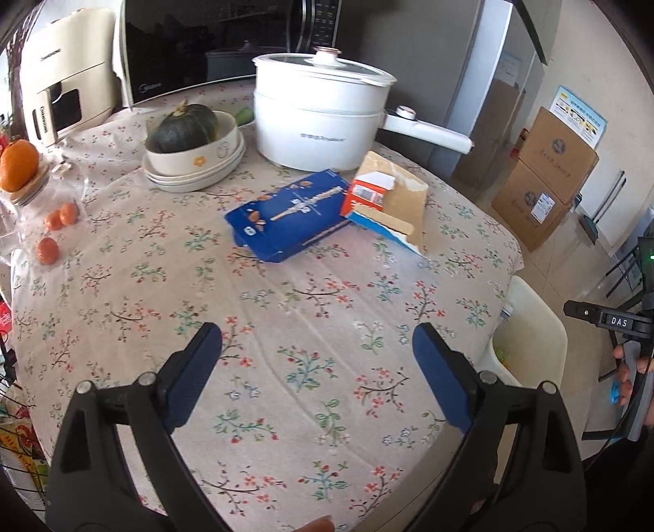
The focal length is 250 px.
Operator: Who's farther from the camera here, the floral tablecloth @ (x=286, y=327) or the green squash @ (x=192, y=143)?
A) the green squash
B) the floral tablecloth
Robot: A) the green squash
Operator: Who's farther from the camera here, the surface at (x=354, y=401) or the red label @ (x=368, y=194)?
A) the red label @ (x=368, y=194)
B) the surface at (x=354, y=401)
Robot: A) the red label @ (x=368, y=194)
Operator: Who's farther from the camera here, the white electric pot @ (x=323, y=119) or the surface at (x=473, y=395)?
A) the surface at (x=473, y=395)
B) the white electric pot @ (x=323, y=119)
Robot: B) the white electric pot @ (x=323, y=119)
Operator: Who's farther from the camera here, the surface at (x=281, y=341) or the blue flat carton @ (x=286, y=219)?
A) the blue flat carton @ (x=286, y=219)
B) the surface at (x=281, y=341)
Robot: A) the blue flat carton @ (x=286, y=219)
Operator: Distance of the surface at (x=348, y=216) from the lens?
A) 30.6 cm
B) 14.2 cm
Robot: A) 30.6 cm
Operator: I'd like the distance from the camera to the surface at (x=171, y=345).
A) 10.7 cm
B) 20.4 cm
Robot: B) 20.4 cm
